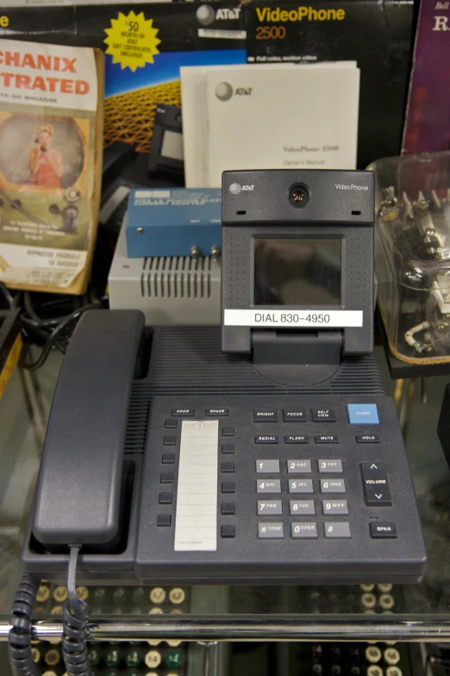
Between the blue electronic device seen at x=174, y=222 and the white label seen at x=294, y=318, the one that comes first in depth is the white label.
